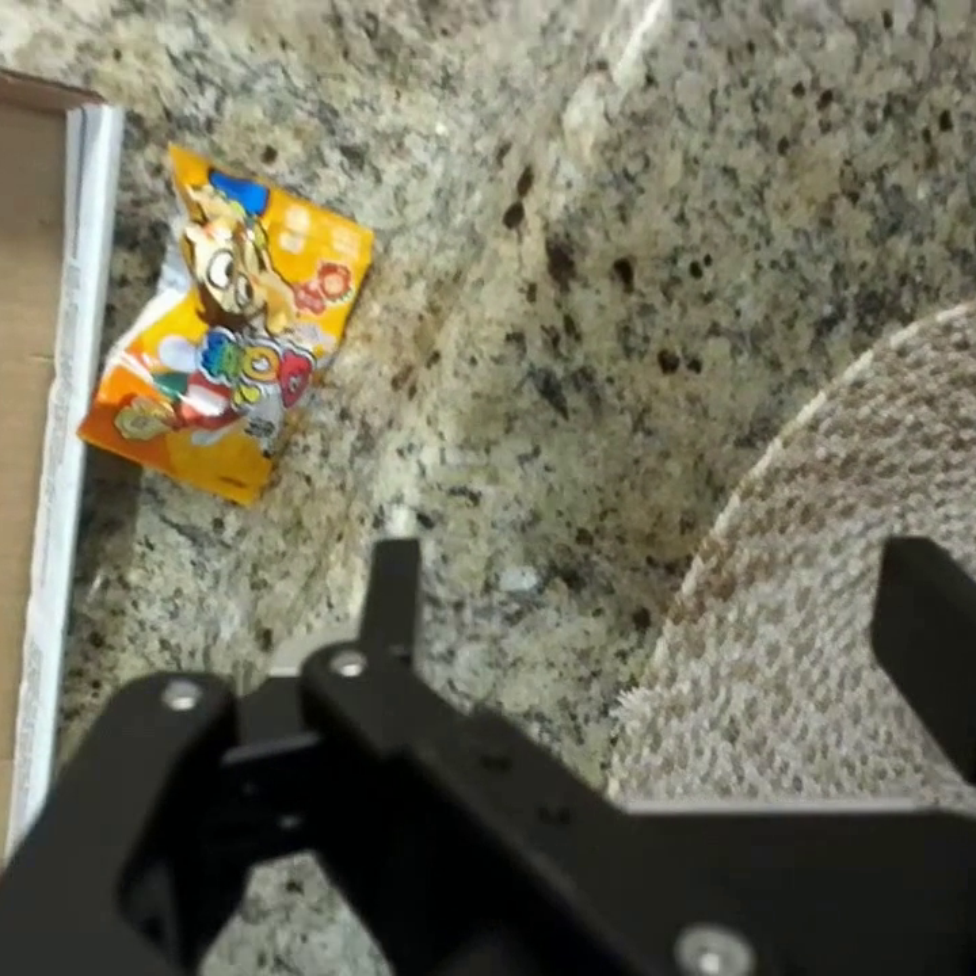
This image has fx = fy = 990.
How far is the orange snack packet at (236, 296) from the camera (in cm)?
35.1
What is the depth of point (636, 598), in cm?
34.7
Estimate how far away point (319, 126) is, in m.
0.365
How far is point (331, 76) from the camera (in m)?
0.362
